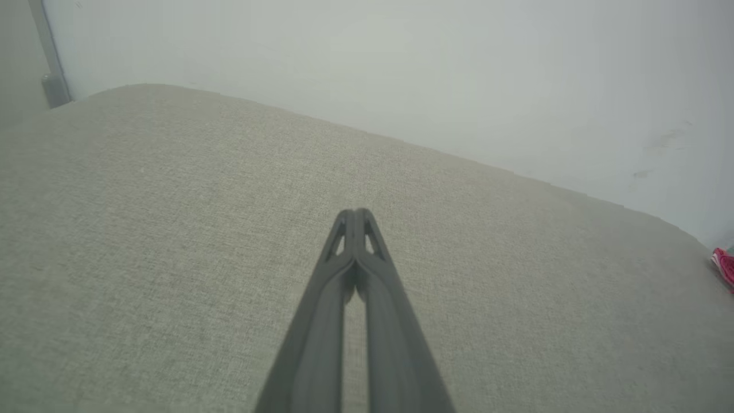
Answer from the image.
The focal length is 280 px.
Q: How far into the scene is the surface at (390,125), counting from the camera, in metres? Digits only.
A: 0.664
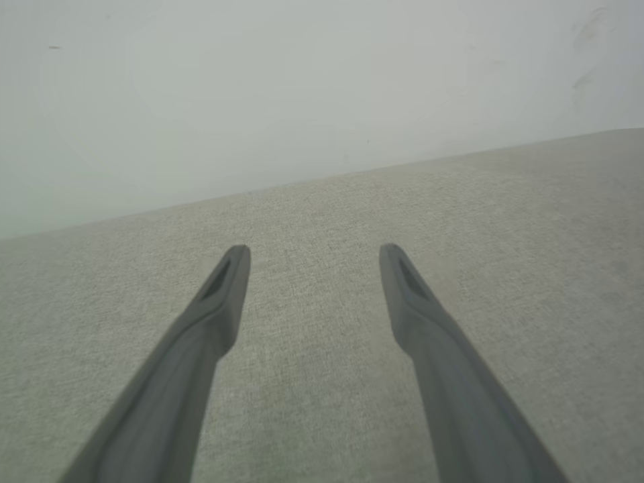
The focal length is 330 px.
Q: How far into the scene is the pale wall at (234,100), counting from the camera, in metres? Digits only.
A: 0.472
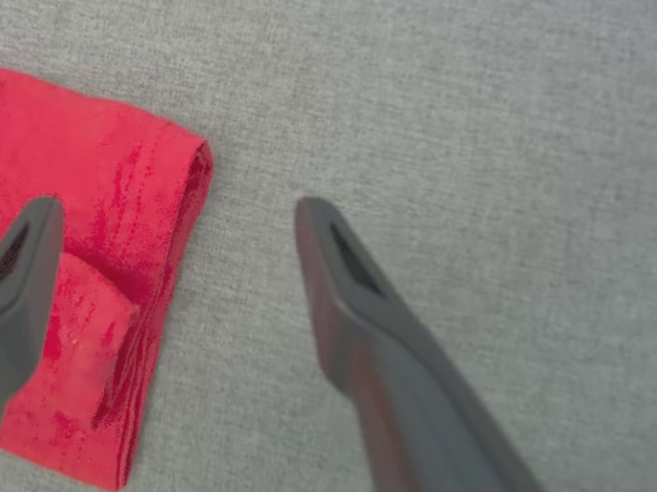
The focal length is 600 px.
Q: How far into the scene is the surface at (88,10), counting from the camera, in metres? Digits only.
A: 0.178
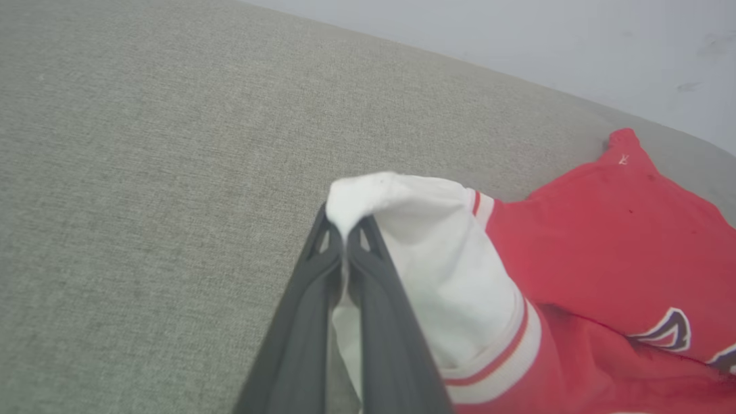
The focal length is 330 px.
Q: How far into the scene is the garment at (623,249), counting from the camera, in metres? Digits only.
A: 0.246
